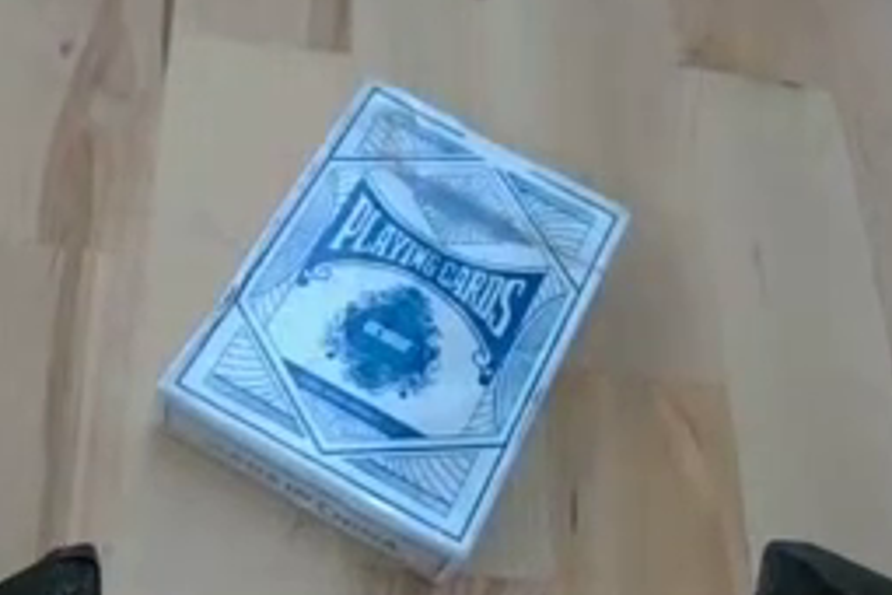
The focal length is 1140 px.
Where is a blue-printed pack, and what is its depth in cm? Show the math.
Pixel: (362, 376)
Opposite edges: (255, 248), (540, 398)
Size in the image = √((540 − 255)² + (398 − 248)²) = 322 px
True size ≈ 6.4 cm
Depth = focal length × true size ÷ size in the image = 1140 × 6.4 ÷ 322 = 22.7 cm
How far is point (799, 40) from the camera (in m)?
0.307
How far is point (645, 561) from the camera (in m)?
0.233
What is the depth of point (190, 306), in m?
0.238
